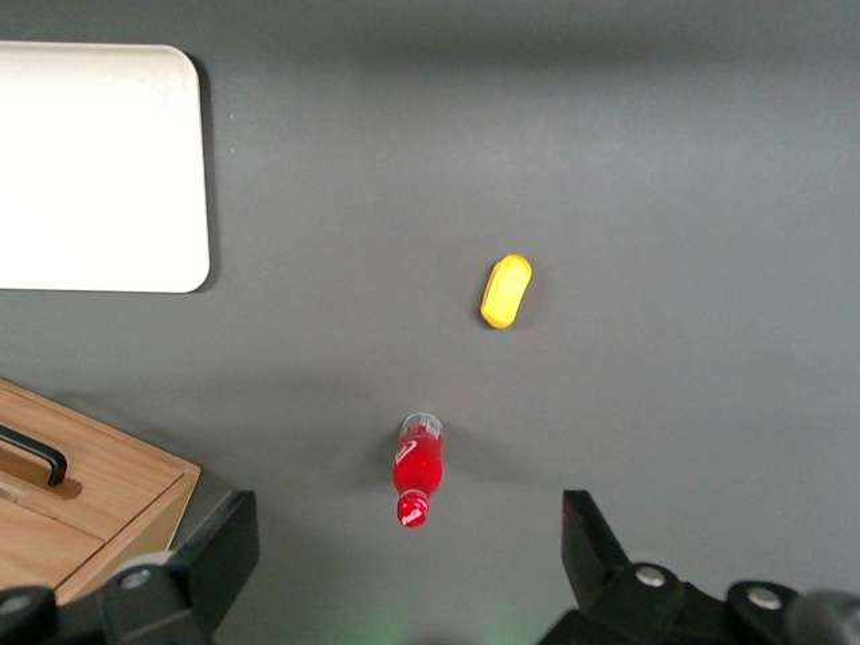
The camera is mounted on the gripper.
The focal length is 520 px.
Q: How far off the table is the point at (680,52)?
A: Its height is 0.0 cm.
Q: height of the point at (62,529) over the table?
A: It's 16.7 cm up.
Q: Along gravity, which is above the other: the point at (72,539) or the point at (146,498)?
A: The point at (72,539) is higher.
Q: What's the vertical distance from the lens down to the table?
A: The camera is at 60.9 cm.
